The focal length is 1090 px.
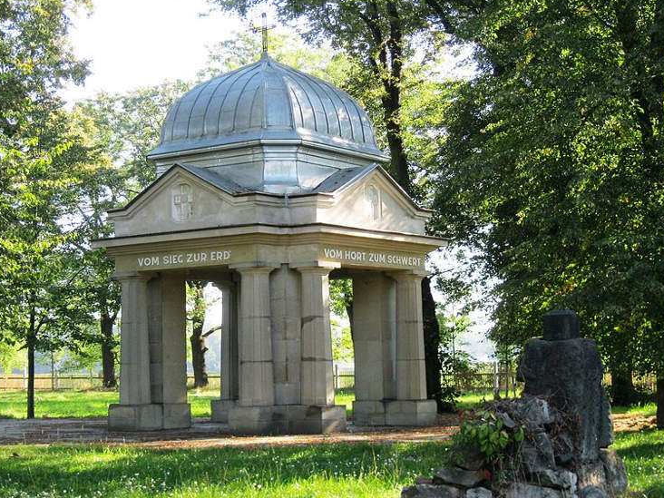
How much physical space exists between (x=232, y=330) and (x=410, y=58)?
11777 mm

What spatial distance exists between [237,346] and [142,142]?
93.1 ft

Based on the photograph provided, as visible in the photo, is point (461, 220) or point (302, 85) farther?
point (461, 220)

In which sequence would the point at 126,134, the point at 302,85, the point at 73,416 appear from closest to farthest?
the point at 302,85 → the point at 73,416 → the point at 126,134

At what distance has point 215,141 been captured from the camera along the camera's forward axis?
24.5 m

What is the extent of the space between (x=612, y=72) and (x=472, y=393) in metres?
24.0

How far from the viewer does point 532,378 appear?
1186cm

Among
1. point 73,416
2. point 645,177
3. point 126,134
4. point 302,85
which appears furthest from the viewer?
point 126,134

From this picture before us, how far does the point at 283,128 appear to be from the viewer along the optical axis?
953 inches

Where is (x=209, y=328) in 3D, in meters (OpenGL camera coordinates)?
(-6.38, -4.17, -57.03)

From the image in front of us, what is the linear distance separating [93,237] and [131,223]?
20.0 m

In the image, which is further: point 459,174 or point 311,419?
point 459,174

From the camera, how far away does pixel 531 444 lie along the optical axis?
11118 mm

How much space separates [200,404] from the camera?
3686 cm

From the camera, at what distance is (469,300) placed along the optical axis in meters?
34.3

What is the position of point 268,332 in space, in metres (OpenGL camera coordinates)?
(-1.31, -1.74, -22.77)

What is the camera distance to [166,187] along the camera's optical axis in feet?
78.3

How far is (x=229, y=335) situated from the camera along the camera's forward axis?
27437 mm

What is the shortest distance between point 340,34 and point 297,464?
18910 millimetres

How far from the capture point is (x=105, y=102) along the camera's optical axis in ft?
181

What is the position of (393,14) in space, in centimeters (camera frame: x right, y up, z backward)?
(177, 680, -3174)

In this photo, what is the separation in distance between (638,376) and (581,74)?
425 inches

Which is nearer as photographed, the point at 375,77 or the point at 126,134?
the point at 375,77
